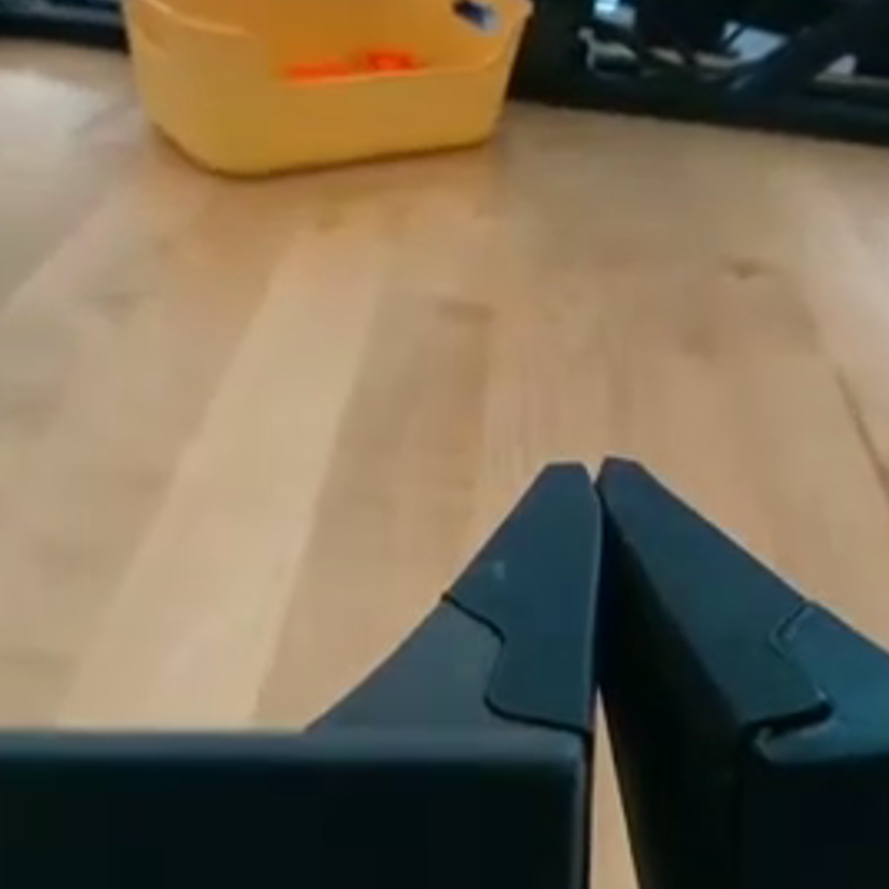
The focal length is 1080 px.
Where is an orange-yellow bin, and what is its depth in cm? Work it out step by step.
Location: (257, 127)
Edges: (133, 70), (511, 57)
Size in pixels = sqrt((511 - 133)^2 + (70 - 57)^2) = 378 px
Actual size: about 19.6 cm
Distance from the camera = focal length * actual size / size in pixels = 1080 * 19.6 / 378 = 56.0 cm
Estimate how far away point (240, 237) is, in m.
0.48
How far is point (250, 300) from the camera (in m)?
0.44
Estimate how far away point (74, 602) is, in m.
0.28
